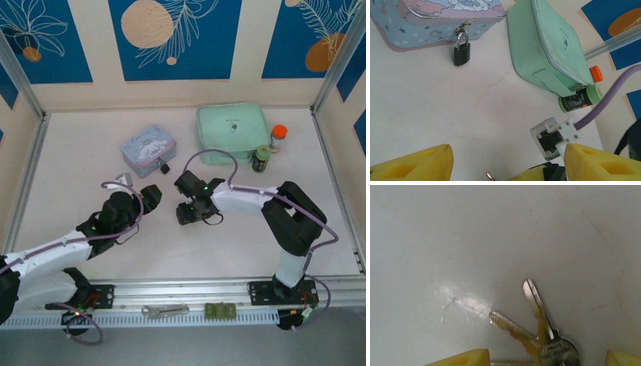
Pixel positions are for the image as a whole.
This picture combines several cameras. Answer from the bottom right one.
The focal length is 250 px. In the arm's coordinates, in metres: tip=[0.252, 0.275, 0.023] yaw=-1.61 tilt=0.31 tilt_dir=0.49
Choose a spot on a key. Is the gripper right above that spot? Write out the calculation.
Key: pixel (546, 338)
Going straight down, the gripper lands at: (548, 360)
Error right in the picture ≈ -0.001 m
Error up in the picture ≈ 0.007 m
Picture right, in the arm's axes = (cos(yaw), sin(yaw)) = (cos(-1.61), sin(-1.61)) = (-0.039, -0.999)
Picture up, in the arm's axes = (-sin(yaw), cos(yaw)) = (0.999, -0.039)
Move = error right × picture right + error up × picture up = -0.001 × (-0.039, -0.999) + 0.007 × (0.999, -0.039) = (0.007, 0.001) m
New position = tip + move = (0.252, 0.275) + (0.007, 0.001) = (0.259, 0.276) m
Length of the move = √(0.007² + 0.001²) = 0.007 m
Lined up (within 0.02 m)? 0.007 < 0.02, so yes
